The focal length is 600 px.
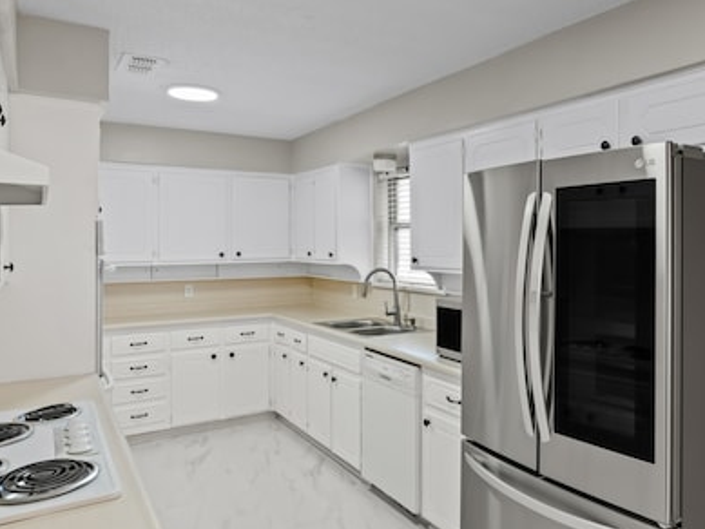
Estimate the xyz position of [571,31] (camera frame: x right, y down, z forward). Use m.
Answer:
(0.95, -1.00, 2.47)

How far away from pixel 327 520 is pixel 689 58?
9.06 ft

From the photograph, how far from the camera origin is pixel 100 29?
9.12ft

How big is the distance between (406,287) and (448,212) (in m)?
1.10

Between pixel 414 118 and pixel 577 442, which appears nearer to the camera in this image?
pixel 577 442

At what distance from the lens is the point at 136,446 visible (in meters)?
4.58

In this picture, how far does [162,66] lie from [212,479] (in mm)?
2445

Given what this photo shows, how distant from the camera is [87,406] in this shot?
237cm

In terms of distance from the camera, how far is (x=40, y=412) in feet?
7.47

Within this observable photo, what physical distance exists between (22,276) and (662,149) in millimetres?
2601

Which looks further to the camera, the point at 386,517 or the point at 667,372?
the point at 386,517

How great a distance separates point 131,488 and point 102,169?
12.0 ft

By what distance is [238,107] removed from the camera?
4.28 meters

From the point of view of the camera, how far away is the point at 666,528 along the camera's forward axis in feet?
5.45

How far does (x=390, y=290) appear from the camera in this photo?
4.59 m

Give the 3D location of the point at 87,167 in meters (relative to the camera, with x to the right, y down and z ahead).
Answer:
(-1.19, -0.45, 2.88)

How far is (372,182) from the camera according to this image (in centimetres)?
476

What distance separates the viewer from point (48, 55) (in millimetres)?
2719

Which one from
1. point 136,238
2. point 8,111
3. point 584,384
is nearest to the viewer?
point 584,384

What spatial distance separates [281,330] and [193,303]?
2.99ft

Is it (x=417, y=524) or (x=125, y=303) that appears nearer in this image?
(x=417, y=524)

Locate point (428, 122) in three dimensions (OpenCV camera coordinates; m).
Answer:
(0.46, -0.84, 3.51)

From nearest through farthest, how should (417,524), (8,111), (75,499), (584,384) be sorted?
1. (75,499)
2. (584,384)
3. (8,111)
4. (417,524)
